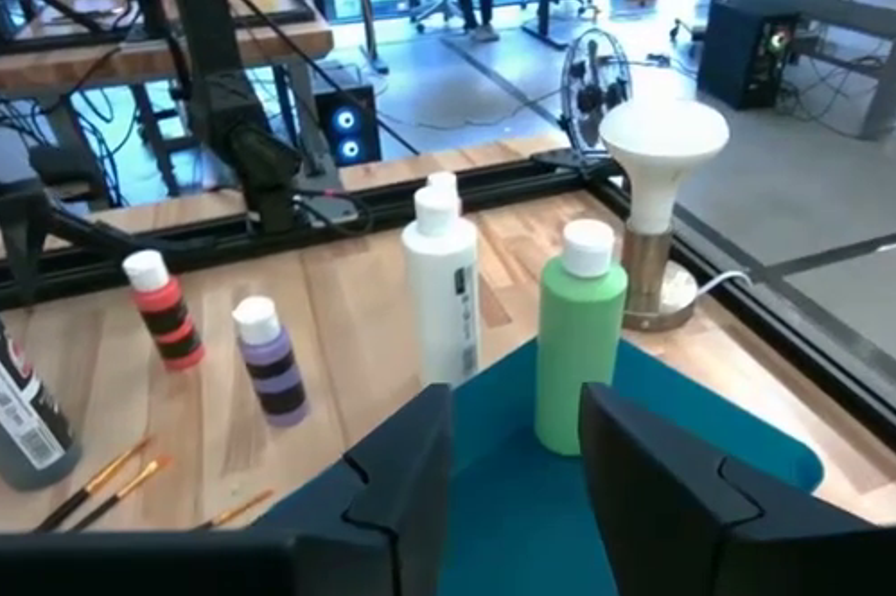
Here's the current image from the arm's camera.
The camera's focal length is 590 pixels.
> How much do the fingers need to go left or right to get in line with the green bottle at <584, 336> (inches)? A rough figure will do.
right: 2 inches
> Along the line the hand is pointing, how far ahead of the fingertips does the green bottle at <584, 336> lie (inches)? A rough figure will do.
8 inches
> Does the white bottle at <439, 302> lie on the left-hand or right-hand side of the gripper?
left
> How far past the fingertips, in the pointing direction, is the white bottle at <439, 302> (inches)? A rough figure will do.
11 inches
